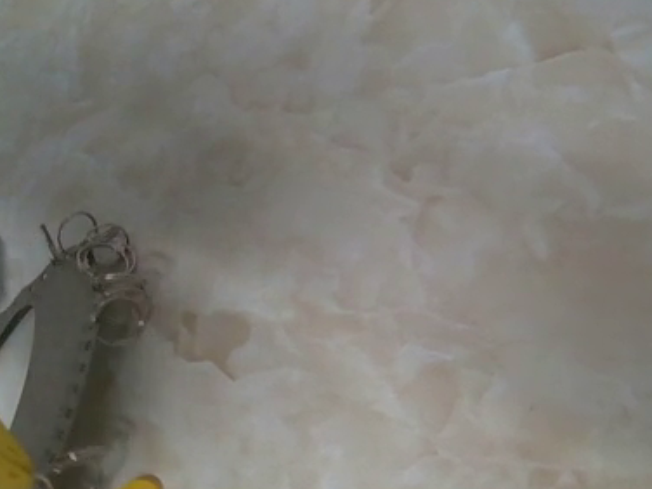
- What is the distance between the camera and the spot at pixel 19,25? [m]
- about 0.489 m
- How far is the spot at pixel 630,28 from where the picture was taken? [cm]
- about 26.9 cm
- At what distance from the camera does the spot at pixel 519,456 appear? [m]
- about 0.221 m
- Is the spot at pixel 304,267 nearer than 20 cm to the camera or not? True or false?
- false
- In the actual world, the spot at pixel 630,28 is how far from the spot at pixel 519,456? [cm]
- about 17.6 cm
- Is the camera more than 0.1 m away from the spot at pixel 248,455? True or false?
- true
